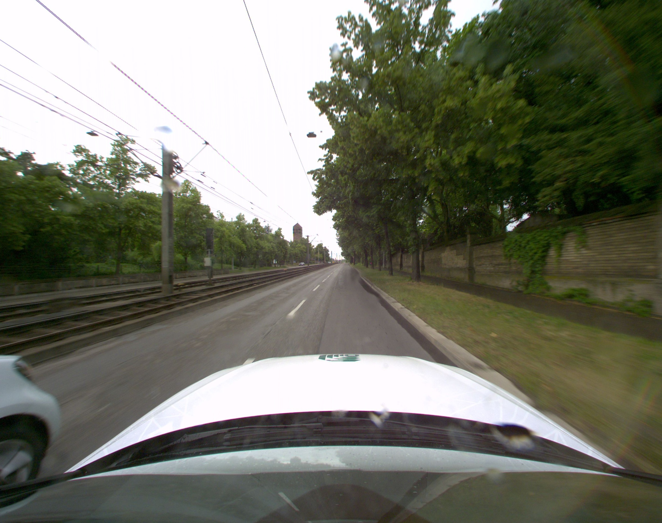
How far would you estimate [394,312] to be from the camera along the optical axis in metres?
7.27

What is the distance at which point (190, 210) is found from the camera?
101ft

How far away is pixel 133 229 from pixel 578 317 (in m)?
31.9

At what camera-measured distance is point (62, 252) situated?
23.0 m

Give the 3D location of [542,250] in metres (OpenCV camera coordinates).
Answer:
(7.44, -0.35, 8.93)

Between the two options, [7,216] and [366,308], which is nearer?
[366,308]

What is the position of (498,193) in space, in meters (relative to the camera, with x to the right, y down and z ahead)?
(8.38, -3.37, 12.71)

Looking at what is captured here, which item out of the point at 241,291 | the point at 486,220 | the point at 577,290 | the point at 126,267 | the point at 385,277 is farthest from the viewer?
the point at 486,220

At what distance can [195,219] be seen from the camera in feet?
106

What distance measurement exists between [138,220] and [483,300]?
26.4 metres

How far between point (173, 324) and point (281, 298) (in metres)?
4.54

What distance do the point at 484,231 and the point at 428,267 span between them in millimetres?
25616

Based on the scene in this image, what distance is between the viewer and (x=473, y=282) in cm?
1377

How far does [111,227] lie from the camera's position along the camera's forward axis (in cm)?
2100

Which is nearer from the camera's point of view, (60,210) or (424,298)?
(424,298)

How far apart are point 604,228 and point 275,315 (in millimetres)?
9524

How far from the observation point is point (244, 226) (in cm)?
4653

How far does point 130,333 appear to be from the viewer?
5.23 m

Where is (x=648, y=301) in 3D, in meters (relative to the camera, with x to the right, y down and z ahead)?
(7.18, 0.93, 5.68)

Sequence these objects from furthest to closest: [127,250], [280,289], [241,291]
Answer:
[127,250], [280,289], [241,291]

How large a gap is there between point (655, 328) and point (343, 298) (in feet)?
25.7

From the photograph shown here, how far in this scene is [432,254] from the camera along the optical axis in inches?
815

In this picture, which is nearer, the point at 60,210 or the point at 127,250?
the point at 60,210
